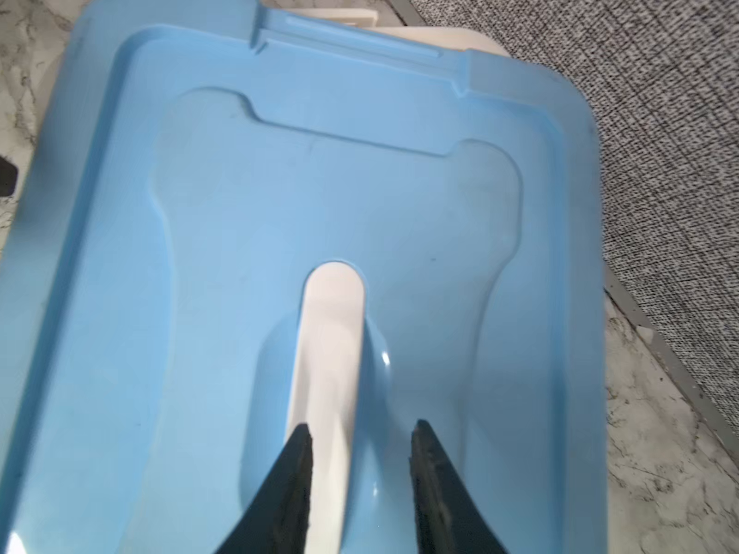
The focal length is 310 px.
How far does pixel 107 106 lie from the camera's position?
0.390 feet

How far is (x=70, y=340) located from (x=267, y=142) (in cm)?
10.1

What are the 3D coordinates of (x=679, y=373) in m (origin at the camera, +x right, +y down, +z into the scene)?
(0.360, 0.104, 0.382)

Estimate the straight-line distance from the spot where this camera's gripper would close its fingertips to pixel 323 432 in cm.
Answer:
1.2

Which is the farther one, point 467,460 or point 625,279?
point 625,279

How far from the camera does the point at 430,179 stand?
13.6 cm

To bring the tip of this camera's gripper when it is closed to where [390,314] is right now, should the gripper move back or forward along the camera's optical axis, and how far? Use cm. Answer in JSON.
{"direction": "forward", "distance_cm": 2.8}

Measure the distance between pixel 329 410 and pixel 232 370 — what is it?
3.9 cm

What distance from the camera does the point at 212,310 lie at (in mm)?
116

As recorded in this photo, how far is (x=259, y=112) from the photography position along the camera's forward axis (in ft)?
0.426

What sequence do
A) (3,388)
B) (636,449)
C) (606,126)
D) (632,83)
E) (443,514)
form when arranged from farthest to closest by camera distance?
(636,449)
(606,126)
(632,83)
(3,388)
(443,514)

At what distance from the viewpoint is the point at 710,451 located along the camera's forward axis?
14.16 inches

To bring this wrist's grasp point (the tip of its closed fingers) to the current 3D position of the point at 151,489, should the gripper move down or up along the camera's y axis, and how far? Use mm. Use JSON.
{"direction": "down", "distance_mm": 20}

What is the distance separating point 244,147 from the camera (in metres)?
0.126

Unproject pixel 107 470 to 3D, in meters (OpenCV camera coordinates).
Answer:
(-0.089, 0.062, 0.104)

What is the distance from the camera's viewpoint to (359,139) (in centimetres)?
13.4

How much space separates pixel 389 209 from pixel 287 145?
5.0 centimetres

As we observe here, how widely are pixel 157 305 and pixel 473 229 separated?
0.129 metres

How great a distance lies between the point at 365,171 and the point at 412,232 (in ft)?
0.104

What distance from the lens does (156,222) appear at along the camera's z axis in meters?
0.117

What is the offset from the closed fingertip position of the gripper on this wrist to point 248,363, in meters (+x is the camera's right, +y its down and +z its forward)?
(-0.040, -0.017, 0.019)

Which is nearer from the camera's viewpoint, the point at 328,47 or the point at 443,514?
the point at 443,514

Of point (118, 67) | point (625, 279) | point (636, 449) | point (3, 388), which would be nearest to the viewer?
point (3, 388)

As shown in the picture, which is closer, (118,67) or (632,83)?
(118,67)

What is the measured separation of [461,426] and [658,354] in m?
0.393

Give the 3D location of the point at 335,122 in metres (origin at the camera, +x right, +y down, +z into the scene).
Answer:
(-0.016, -0.064, 0.134)

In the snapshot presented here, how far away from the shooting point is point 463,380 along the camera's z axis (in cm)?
12.6
